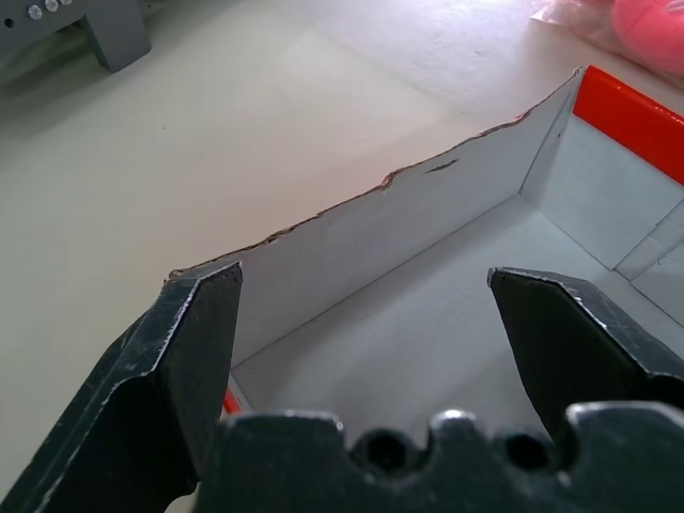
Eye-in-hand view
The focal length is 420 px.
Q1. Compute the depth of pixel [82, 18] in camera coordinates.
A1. Somewhere near 25.3 centimetres.

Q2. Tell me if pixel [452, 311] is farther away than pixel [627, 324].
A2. Yes.

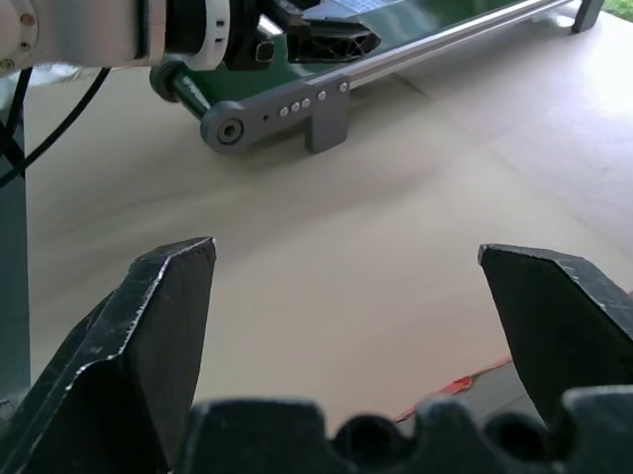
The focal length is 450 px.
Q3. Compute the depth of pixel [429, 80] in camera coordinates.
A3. Somewhere near 46.0 centimetres.

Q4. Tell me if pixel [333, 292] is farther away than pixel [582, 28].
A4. No.

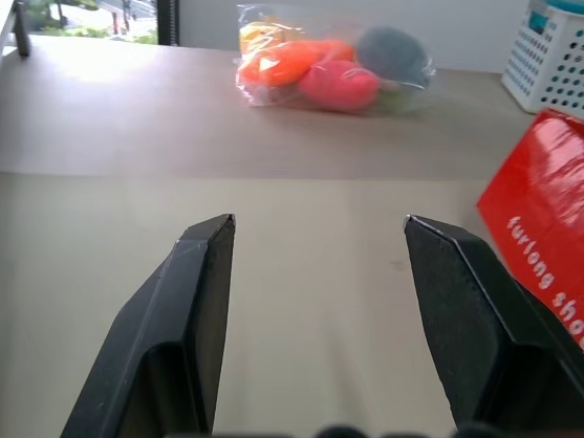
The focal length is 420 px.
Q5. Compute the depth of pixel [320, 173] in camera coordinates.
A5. Somewhere near 31.8 centimetres.

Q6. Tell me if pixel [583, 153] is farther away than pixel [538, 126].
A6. No.

